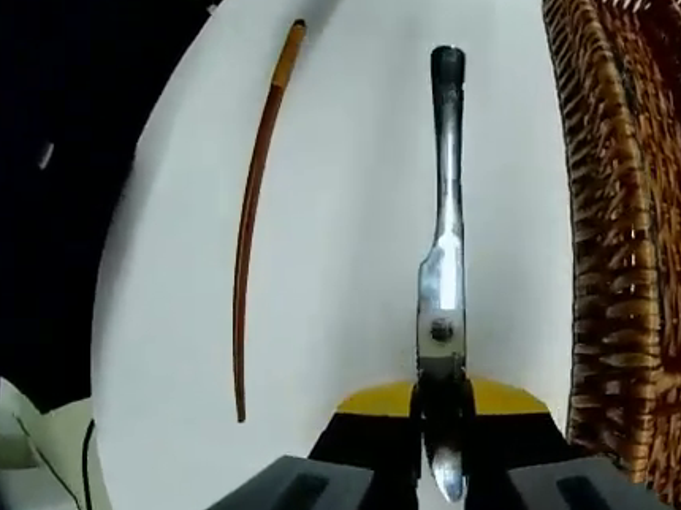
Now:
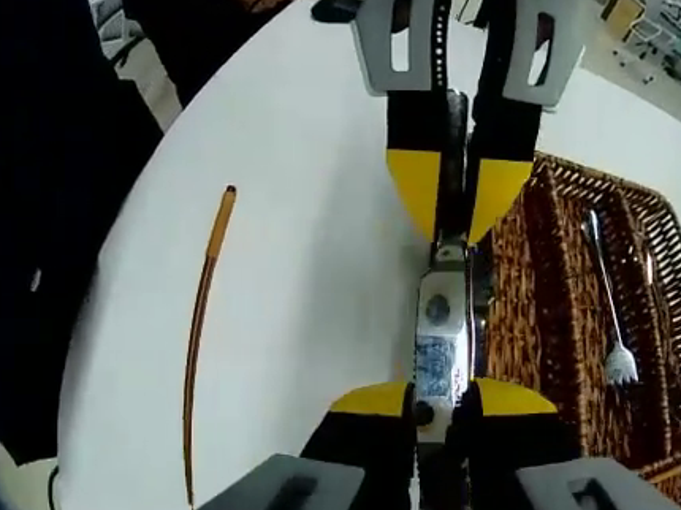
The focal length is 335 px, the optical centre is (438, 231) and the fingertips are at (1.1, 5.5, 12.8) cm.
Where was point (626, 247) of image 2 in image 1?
out of view
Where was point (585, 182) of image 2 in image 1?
out of view
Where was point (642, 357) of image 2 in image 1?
out of view
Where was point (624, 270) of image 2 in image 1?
out of view
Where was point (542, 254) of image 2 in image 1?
[676, 71]
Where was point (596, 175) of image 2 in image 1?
out of view
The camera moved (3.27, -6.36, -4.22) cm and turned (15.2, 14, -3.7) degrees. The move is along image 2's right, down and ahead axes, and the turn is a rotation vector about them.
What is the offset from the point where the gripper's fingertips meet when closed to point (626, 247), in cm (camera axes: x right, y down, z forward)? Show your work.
Same point in image 1: out of view, so can't triangulate
Depth ~ 26.3 cm
Right of the camera ~ 16.6 cm
Down from the camera ~ 1.4 cm
From the fingertips = (right, down, depth) - fingertips = (16.6, 1.4, 26.3) - (1.1, 5.5, 12.8) = (15.5, -4.1, 13.5) cm
Between the fingers? no
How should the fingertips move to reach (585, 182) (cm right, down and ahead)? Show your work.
Same point in image 1: out of view, so can't triangulate
Depth ~ 29.1 cm
Right of the camera ~ 13.8 cm
Down from the camera ~ -4.6 cm
From the fingertips = (right, down, depth) - fingertips = (13.8, -4.6, 29.1) - (1.1, 5.5, 12.8) = (12.7, -10.1, 16.3) cm
Between the fingers? no
